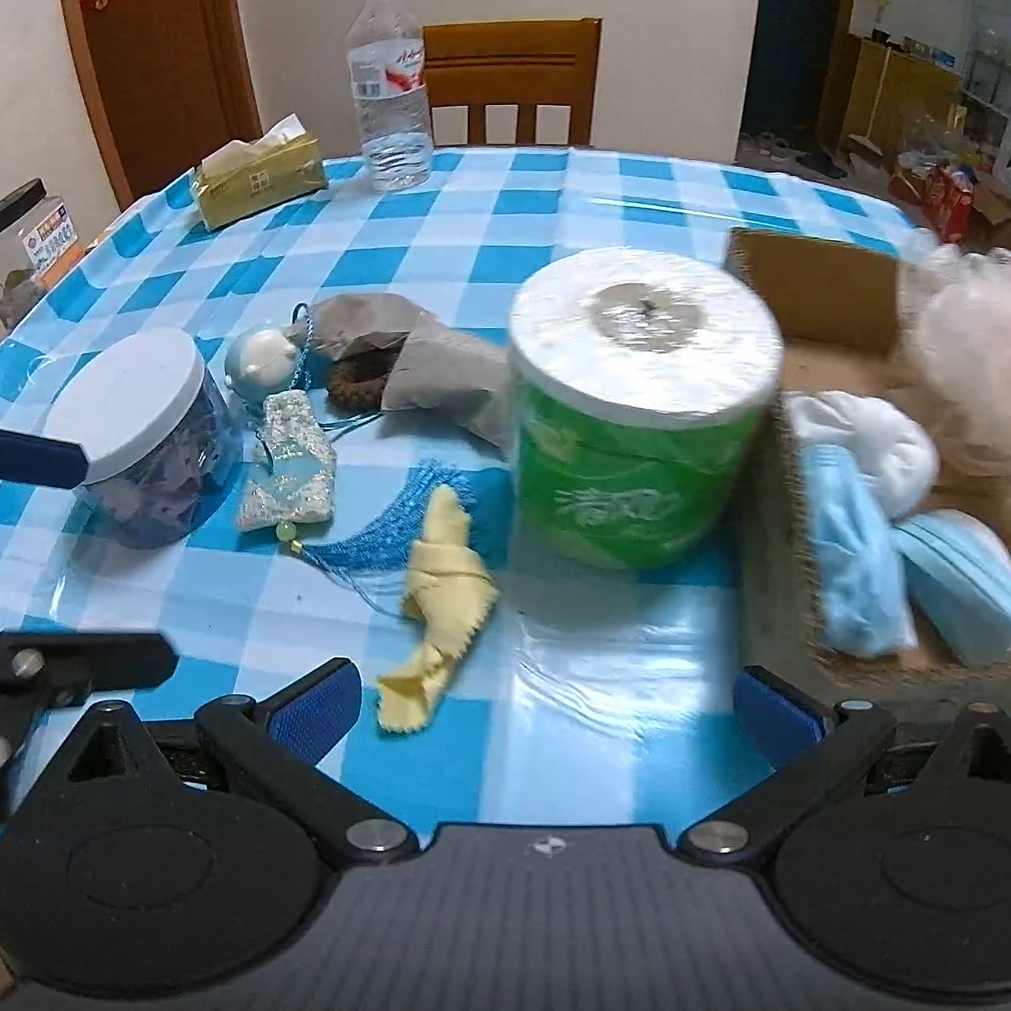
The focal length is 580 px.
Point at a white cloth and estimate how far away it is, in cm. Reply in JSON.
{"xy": [895, 454], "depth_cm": 21.7}
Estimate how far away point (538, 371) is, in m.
0.174
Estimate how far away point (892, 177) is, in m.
2.471
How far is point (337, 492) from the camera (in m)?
0.267
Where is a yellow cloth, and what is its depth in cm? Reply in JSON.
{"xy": [450, 591], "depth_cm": 21.4}
